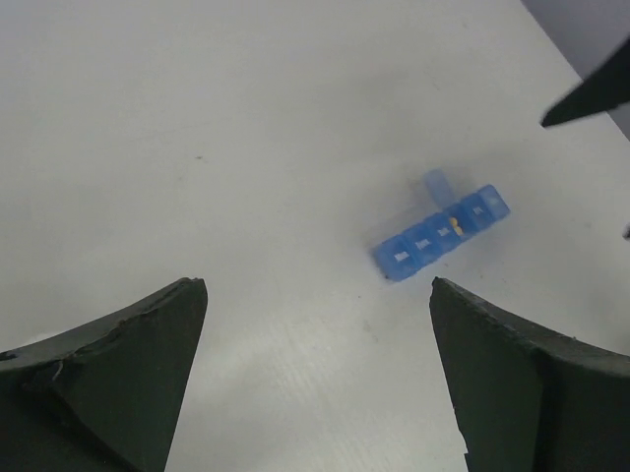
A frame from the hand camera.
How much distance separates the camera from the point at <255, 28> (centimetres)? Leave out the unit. 43.8
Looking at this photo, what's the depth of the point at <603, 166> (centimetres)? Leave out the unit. 54.1
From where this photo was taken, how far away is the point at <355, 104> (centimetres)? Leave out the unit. 44.1
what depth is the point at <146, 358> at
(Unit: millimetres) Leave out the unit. 100
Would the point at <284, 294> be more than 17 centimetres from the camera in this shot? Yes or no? yes
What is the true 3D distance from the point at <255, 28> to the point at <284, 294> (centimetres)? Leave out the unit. 31.0
